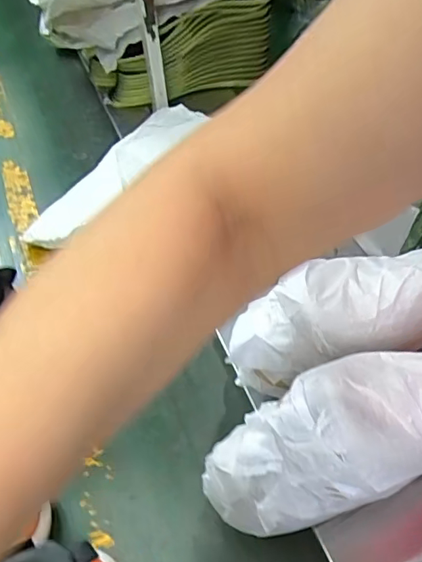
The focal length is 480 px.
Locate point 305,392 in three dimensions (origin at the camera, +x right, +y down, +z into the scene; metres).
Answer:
(0.066, 0.079, 0.315)

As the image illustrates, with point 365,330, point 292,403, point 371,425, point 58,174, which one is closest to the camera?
point 371,425

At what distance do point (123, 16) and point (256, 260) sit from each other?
29.10 inches

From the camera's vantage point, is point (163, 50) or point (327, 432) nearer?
point (327, 432)

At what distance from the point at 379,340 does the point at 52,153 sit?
27.18 inches

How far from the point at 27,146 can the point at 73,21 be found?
0.216 metres

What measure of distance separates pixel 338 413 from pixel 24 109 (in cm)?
93.6

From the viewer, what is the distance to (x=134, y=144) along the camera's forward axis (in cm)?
80.4

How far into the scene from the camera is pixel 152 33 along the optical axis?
850mm

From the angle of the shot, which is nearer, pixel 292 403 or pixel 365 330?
pixel 292 403

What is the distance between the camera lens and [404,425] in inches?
11.63

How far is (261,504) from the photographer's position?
31.7cm

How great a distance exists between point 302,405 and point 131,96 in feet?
2.527

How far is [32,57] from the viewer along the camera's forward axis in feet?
3.975

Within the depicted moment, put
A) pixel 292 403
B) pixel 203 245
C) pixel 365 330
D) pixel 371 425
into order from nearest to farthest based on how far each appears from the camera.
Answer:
pixel 203 245 < pixel 371 425 < pixel 292 403 < pixel 365 330

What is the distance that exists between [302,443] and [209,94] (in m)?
0.817

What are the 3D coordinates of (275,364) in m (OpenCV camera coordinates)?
(0.061, 0.079, 0.424)

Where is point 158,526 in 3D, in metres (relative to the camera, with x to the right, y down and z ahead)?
(-0.049, 0.237, 0.436)

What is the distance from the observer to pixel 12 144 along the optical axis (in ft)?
3.023

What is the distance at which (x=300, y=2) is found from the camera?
2.420 m

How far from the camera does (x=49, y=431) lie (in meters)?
0.155

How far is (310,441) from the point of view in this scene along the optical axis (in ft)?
0.973

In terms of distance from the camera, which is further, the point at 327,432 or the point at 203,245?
the point at 327,432
